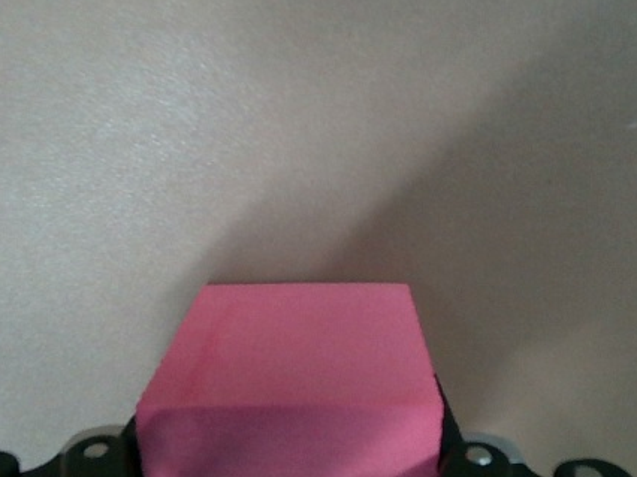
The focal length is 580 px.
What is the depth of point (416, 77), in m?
0.156
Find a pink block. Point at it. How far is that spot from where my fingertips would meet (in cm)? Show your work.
Where the fingertips would meet: pixel (301, 415), depth ≈ 16.4 cm
Pink block: pixel (292, 407), depth ≈ 11.1 cm
Forward = object depth - fingertip depth = 11.1 - 16.4 = -5.3 cm
Right of the fingertips ≈ 0.2 cm
Down from the fingertips ≈ -2.2 cm
Distance = √(forward² + right² + down²) = √((-5.3)² + 0.2² + (-2.2)²) = 5.7 cm
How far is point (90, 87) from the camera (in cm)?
15.7
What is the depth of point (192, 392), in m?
0.115
